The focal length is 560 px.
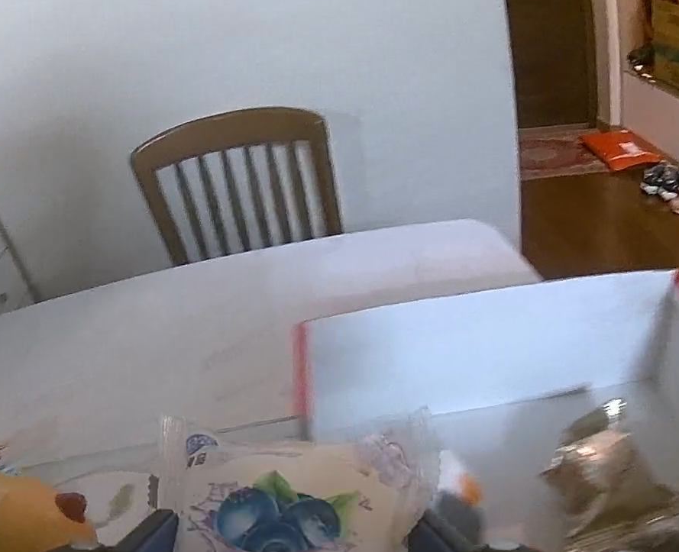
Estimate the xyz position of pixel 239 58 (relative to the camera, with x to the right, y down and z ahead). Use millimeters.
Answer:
(-205, -481, 1164)

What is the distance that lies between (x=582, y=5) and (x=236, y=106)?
232.1cm

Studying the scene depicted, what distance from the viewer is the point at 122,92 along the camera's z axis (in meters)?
1.163

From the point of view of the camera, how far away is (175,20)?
3.604 feet

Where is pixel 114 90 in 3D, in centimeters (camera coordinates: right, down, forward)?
(-48.4, -43.3, 115.6)

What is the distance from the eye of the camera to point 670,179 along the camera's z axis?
7.210ft

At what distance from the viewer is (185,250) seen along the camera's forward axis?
4.457ft

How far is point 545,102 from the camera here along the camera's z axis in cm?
286.6

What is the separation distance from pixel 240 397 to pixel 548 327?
0.265m

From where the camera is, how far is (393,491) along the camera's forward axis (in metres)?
0.128

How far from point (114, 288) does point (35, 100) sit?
2.415ft

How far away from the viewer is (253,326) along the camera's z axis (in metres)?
0.565

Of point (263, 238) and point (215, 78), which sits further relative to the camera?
point (263, 238)

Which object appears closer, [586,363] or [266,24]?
[586,363]

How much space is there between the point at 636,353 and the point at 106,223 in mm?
1235

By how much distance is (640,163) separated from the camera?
2.536m

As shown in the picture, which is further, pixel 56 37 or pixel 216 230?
pixel 216 230

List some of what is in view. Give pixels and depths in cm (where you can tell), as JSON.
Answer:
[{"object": "wooden chair", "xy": [240, 187], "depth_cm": 130.4}, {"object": "brownish packet", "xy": [614, 500], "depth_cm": 29.4}, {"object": "clear blueberry cake packet", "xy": [286, 529]}]
